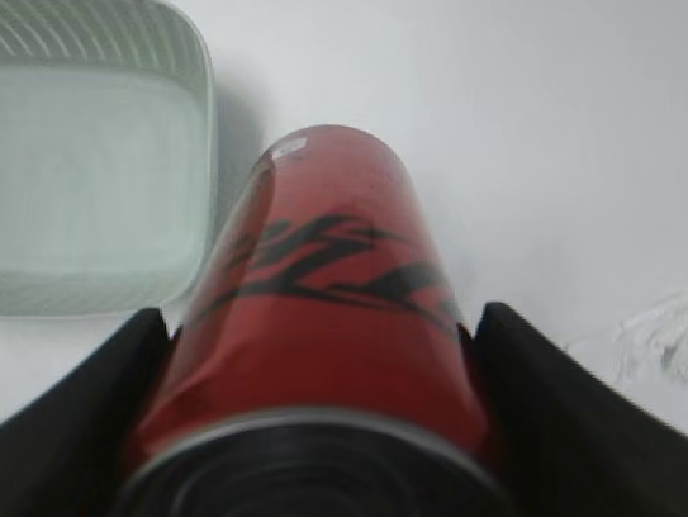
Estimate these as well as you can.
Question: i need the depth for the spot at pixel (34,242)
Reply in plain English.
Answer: Estimated at 37.7cm.

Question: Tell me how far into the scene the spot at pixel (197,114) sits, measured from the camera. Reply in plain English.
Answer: The spot at pixel (197,114) sits about 37.7cm away.

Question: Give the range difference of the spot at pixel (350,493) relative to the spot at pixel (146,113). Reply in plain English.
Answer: Approximately -30.1cm.

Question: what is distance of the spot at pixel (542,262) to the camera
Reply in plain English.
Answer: It's roughly 39.1cm from the lens.

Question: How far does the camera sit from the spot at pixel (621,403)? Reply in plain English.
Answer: Close to 8.7cm.

